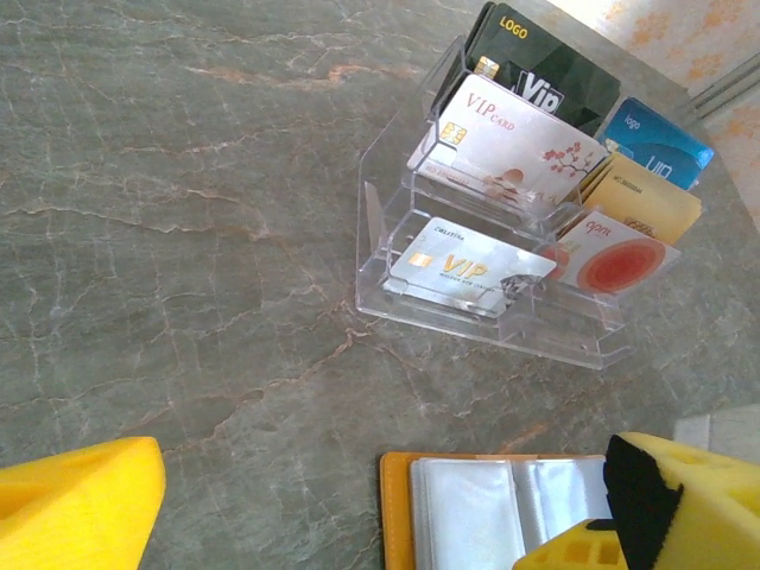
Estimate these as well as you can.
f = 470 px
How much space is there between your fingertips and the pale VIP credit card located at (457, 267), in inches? Approximately 6.6 inches
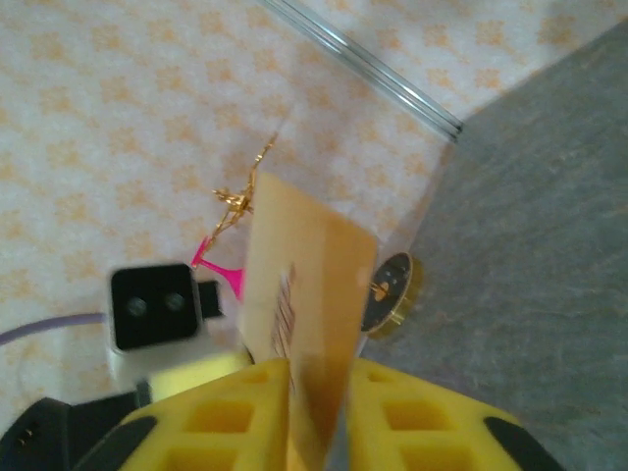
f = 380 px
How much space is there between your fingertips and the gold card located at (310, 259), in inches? Approximately 1.2 inches
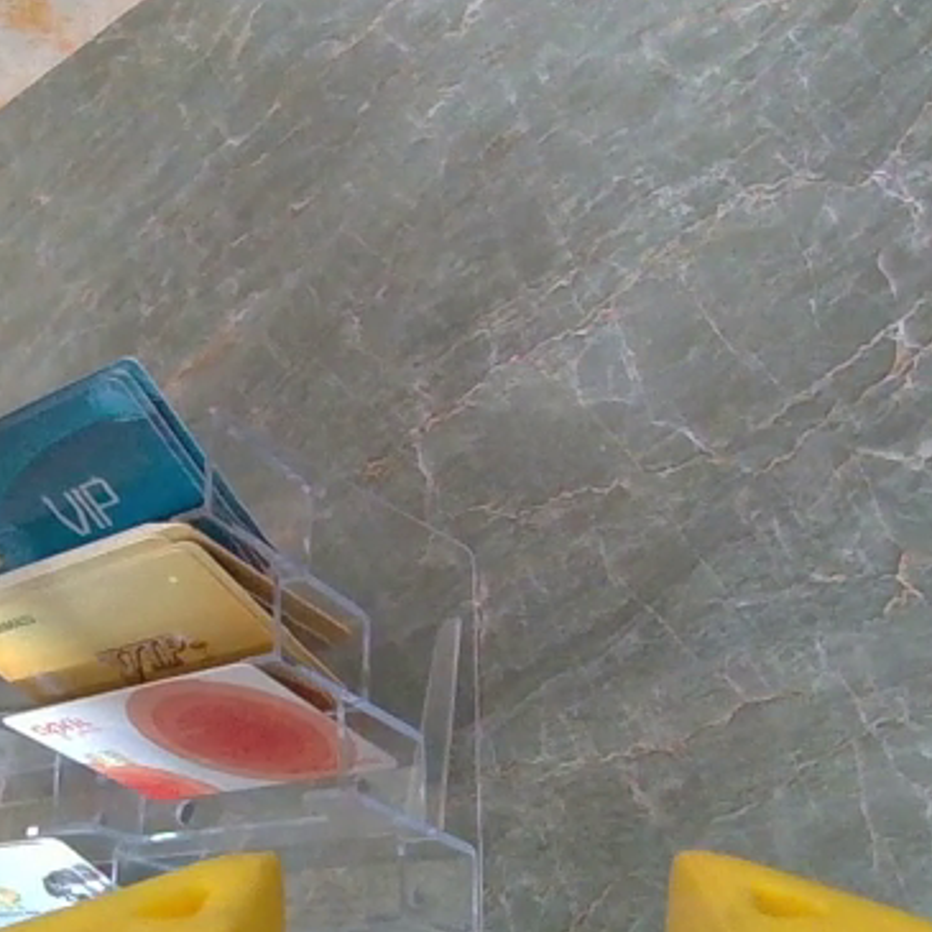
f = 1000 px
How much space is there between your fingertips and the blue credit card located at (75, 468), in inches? Approximately 6.4 inches
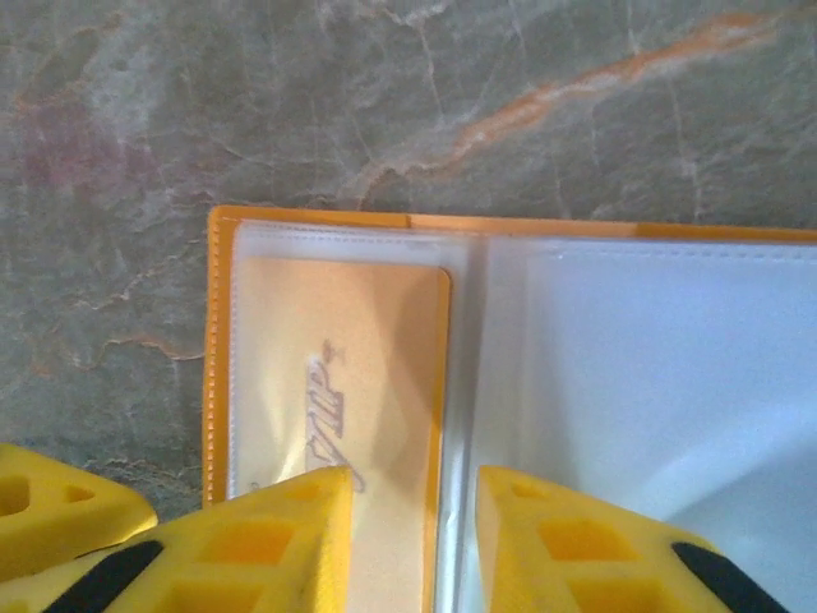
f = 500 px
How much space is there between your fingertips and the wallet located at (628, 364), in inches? Approximately 1.8 inches
